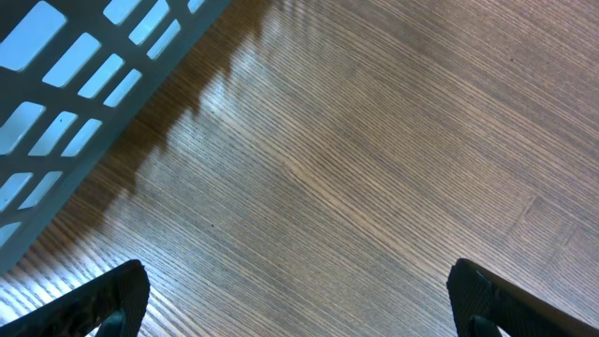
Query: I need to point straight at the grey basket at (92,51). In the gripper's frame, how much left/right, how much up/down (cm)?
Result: 9.6 cm to the left, 6.0 cm up
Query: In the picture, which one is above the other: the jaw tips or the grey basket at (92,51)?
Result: the grey basket at (92,51)
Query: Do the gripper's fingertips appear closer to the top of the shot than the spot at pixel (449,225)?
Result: no
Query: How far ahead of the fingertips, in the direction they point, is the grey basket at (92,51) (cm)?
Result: 7.8 cm
